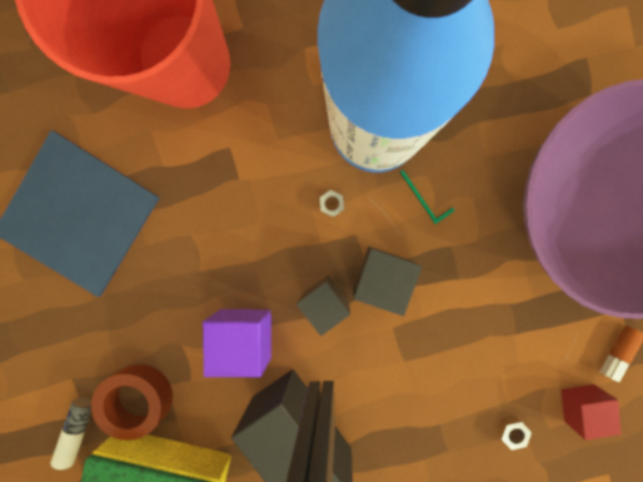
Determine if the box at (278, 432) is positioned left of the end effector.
Yep
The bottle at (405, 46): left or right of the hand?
I'm going with right.
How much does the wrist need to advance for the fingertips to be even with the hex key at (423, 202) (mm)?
Something like 137 mm.
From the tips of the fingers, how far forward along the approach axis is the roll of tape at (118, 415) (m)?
0.133 m forward.
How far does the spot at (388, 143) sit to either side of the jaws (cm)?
From here, 2.8 cm to the right.
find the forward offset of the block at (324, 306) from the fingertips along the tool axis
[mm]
Roughly 104 mm.
